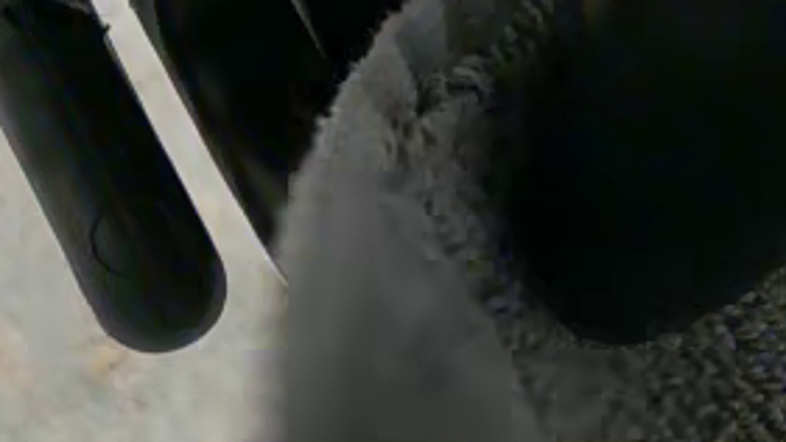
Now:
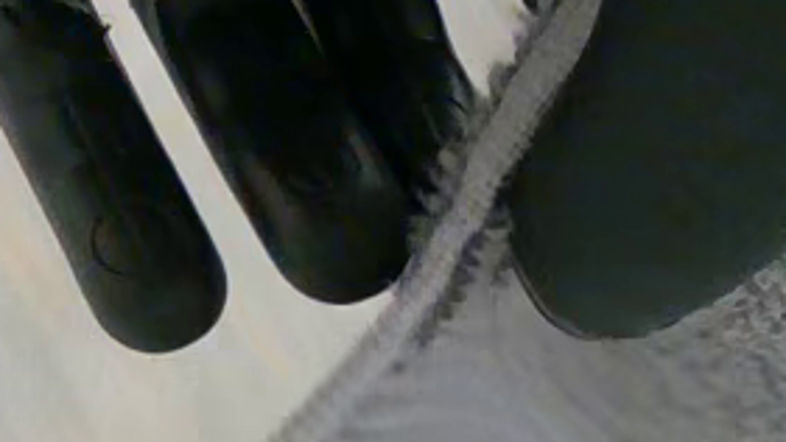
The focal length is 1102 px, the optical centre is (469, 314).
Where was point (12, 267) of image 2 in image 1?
out of view
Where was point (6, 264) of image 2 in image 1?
out of view
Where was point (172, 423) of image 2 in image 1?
out of view
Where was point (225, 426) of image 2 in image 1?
out of view
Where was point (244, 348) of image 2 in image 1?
out of view
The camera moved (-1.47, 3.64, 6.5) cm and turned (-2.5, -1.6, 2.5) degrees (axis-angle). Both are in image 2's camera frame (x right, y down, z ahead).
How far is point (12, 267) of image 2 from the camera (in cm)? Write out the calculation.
In image 1: out of view, so can't triangulate
Depth by eye ~ 57.2 cm
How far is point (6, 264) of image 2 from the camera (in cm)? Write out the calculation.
In image 1: out of view, so can't triangulate
Depth by eye ~ 57.2 cm
